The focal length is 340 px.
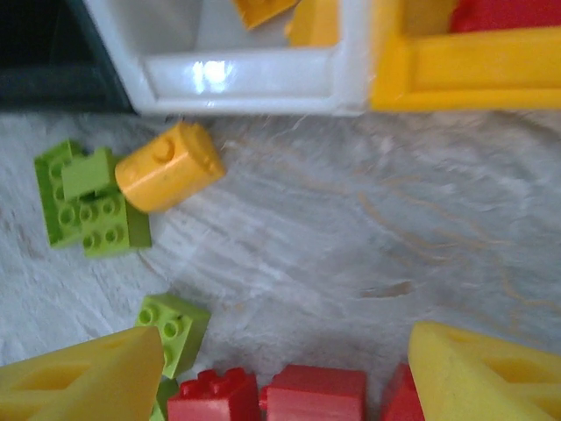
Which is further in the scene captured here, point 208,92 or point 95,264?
point 95,264

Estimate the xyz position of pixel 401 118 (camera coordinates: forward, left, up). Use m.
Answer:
(0.171, -0.060, 0.046)

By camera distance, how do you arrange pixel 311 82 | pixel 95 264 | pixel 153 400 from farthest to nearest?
pixel 95 264
pixel 311 82
pixel 153 400

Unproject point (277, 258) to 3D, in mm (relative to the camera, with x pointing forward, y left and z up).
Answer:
(181, 2, -25)

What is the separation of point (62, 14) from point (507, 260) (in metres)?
0.324

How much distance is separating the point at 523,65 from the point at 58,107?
0.235 metres

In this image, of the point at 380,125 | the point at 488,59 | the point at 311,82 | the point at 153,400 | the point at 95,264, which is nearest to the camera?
the point at 153,400

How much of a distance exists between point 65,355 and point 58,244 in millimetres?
165

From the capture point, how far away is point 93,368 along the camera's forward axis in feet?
0.221

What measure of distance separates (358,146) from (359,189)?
2.2cm

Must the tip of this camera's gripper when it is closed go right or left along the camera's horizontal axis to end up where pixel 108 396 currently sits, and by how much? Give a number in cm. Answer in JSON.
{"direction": "left", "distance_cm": 3.5}

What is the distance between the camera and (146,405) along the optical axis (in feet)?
0.276

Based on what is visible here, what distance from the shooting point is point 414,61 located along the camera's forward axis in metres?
0.128

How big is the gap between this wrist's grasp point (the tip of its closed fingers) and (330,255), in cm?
8.4

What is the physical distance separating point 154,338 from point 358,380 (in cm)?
9.9

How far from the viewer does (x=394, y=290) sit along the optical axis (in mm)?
162

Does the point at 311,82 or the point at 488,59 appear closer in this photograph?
the point at 488,59

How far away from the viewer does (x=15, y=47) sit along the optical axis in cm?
22.6

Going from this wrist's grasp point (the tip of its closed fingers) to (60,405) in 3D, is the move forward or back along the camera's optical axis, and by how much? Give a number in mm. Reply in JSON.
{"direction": "back", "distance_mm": 37}

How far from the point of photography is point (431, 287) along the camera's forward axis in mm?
157

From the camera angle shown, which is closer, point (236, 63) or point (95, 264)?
point (236, 63)

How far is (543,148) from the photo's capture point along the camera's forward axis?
0.494 feet

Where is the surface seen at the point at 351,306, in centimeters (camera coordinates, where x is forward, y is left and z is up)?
(16.6, -3.4, -4.6)

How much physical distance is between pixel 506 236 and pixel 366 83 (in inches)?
3.60

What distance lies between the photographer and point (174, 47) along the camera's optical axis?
7.56 inches

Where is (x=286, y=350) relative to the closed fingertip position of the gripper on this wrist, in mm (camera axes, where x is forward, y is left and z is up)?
(80, -1, -35)

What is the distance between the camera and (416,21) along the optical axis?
0.129 meters
